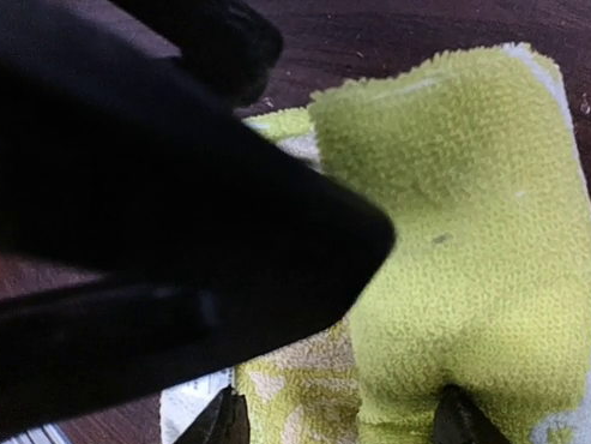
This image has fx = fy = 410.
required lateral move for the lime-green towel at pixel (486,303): right
